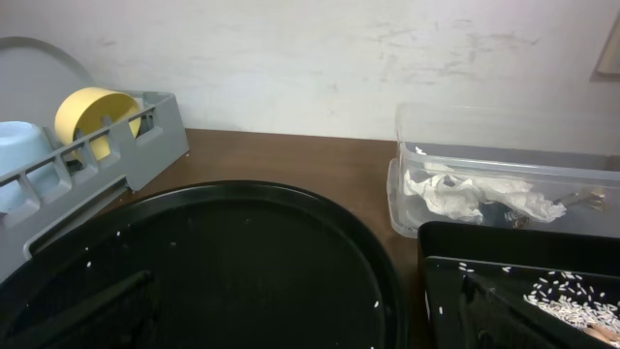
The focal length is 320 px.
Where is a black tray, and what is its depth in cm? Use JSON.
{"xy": [301, 320], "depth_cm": 26.6}
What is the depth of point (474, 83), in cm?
52.7
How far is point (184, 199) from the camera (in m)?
0.42
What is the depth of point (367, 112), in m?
0.59
